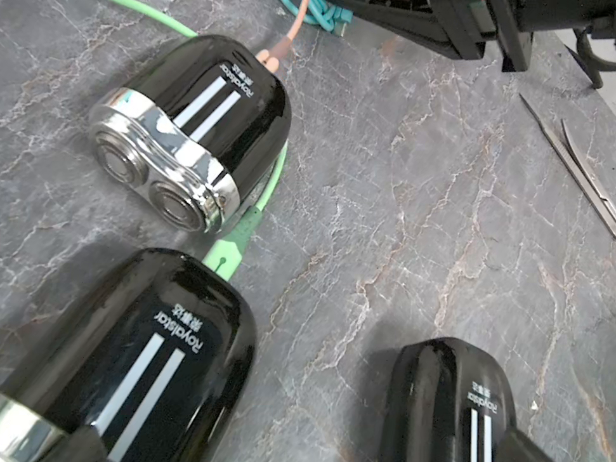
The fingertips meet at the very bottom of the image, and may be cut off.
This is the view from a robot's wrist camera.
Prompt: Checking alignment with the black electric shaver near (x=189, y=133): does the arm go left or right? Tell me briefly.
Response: Left, I think.

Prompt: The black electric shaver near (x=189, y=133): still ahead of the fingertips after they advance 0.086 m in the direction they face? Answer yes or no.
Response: No

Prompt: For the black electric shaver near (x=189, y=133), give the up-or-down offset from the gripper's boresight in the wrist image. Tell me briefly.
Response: That's 0.049 m up, gripper frame.

